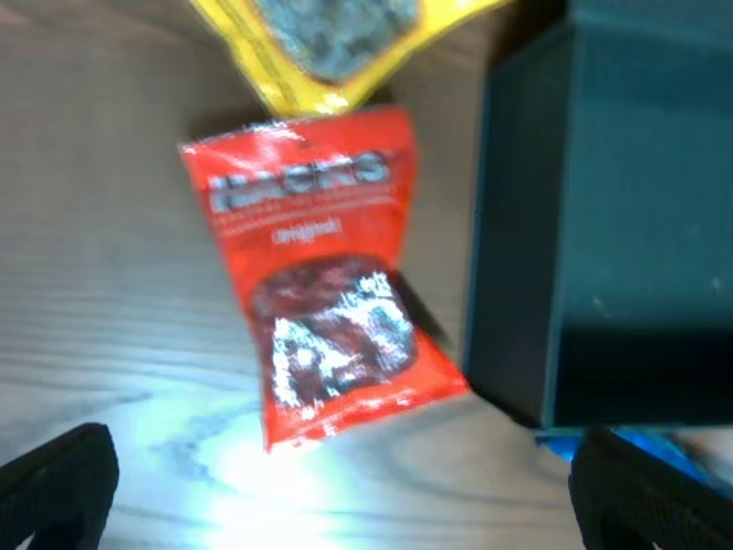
what's the side-to-side gap from the fingers to the yellow wrapper @ <316, 48>
No need to be exact.
left 11 mm

The yellow wrapper @ <316, 48>: still ahead of the fingertips after they advance 400 mm in the direction they face?
no

